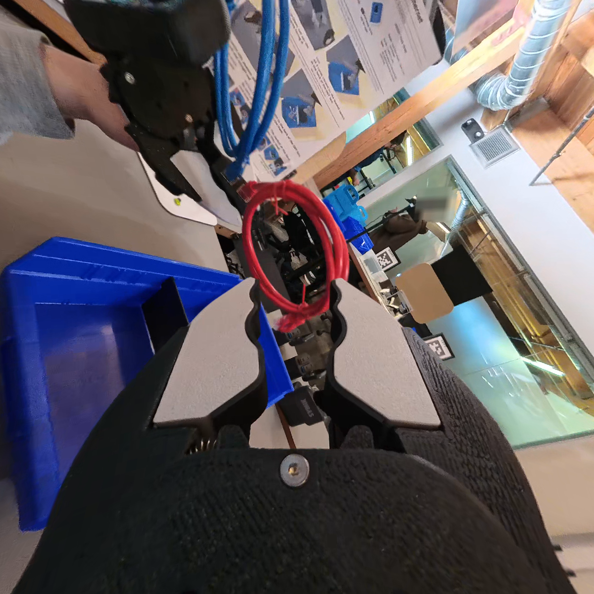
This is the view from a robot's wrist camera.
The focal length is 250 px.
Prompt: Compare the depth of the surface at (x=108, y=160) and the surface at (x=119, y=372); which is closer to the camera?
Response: The surface at (x=119, y=372)

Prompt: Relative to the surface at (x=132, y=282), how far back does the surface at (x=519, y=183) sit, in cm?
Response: ~280.5 centimeters

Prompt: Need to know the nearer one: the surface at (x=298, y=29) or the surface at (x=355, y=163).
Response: The surface at (x=298, y=29)

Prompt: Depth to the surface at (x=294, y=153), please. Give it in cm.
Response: ~53.9 centimeters

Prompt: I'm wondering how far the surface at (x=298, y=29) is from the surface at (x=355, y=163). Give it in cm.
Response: ~257.8 centimeters

